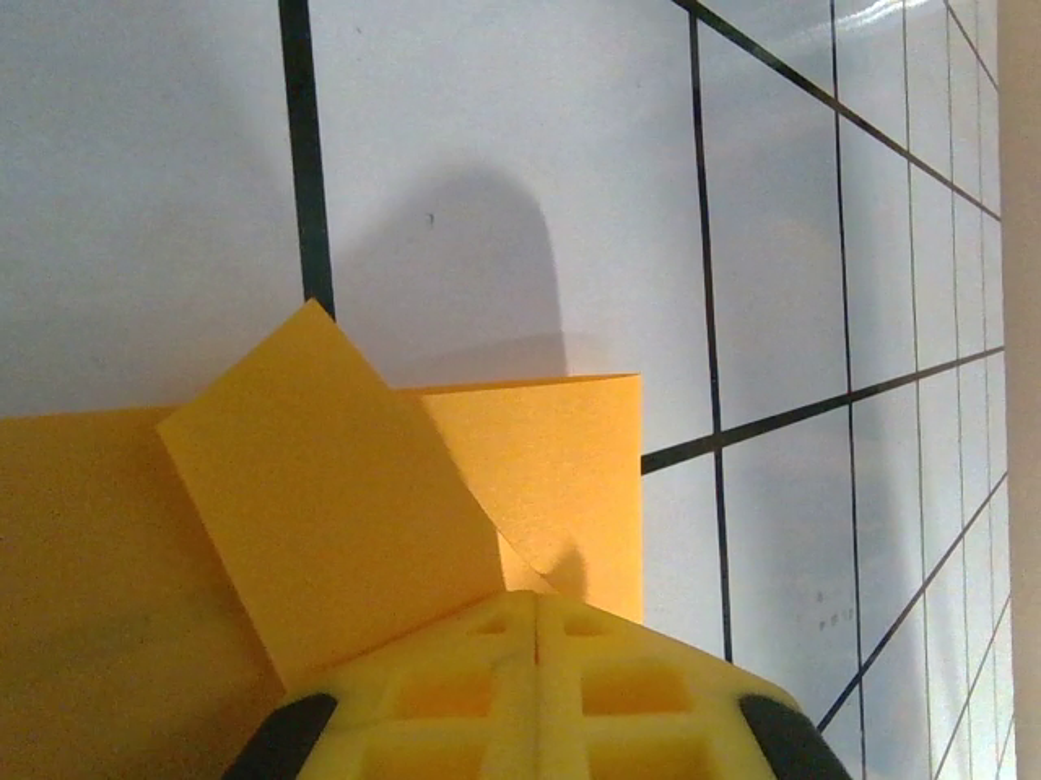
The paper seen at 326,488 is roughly 0.03 m across.
